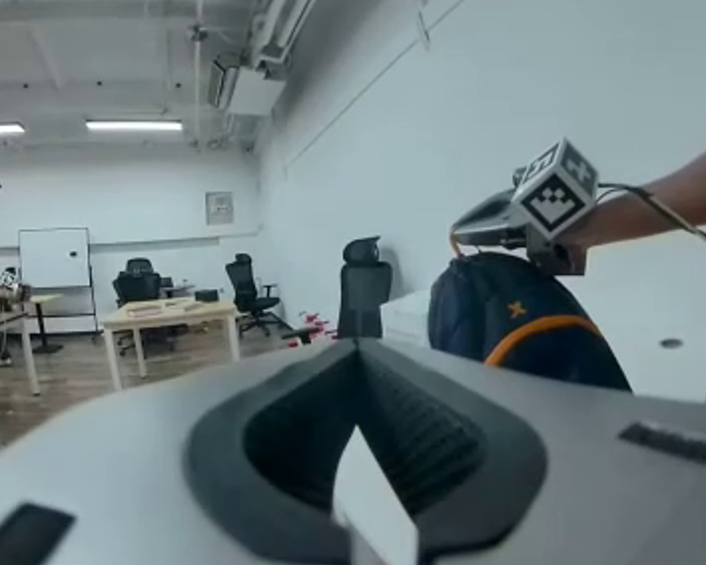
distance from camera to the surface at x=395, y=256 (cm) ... 178
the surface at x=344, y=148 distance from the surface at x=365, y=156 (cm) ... 33
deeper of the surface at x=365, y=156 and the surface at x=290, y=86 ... surface at x=290, y=86
